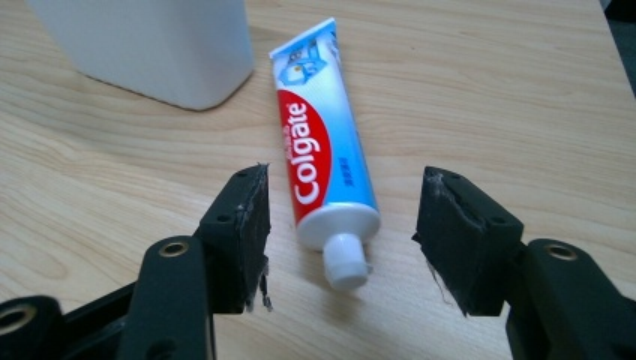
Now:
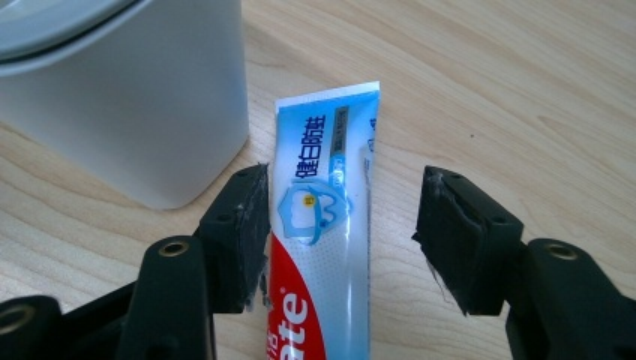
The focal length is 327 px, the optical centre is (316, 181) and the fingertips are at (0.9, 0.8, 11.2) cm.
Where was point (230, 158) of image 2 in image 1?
[240, 82]
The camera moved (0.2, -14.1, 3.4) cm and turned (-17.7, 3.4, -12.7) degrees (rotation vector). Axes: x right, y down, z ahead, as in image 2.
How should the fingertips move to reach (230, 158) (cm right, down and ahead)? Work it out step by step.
Same point in image 1: (240, 82)
Lens distortion: small
Without the rotation = (240, 82) rotated by (17.7, -3.4, 12.7) degrees = (245, -67)
Shift in y = -67 − 158 = -225 px
Pixels from centre = -67 − 181 = -248 px
Depth = (focal length × move down − pixels from centre × move ahead) / shift = (327 × (-14.1) − (-248) × 3.4) / (-225) = (-4610.7 − (-843.2)) / (-225) = -3767.5 / (-225) = 16.7 cm
Right of the camera = (x − centre x) × depth / focal length = (230 − 316) × 16.7 / 327 = -4.4 cm
Down from the camera = (y − centre y) × depth / focal length = (158 − 181) × 16.7 / 327 = -1.2 cm
From the fingertips = (right, down, depth) − fingertips = (-4.4, -1.2, 16.7) − (0.9, 0.8, 11.2) = (-5.3, -2.0, 5.5) cm
Between the fingers? no
